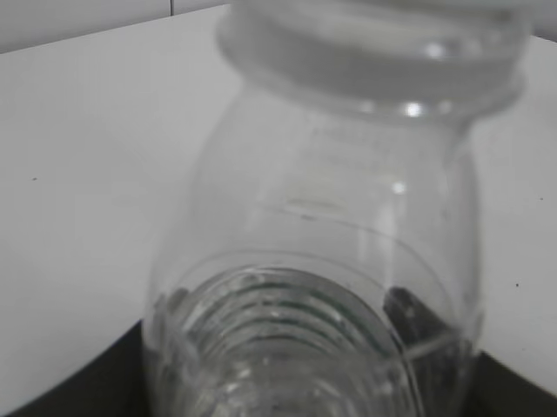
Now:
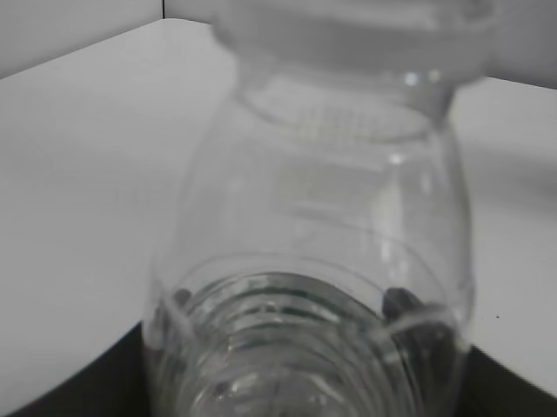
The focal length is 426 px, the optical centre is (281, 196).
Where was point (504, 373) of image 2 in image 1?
on the gripper
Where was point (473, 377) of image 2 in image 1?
on the gripper
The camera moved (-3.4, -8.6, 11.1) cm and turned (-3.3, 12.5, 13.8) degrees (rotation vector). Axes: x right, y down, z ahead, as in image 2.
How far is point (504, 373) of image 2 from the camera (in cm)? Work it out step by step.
Match in image 1: it moves with the camera, so can't triangulate
Estimated depth ≈ 7.8 cm
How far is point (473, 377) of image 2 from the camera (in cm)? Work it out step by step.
Match in image 1: it moves with the camera, so can't triangulate
Estimated depth ≈ 7.6 cm
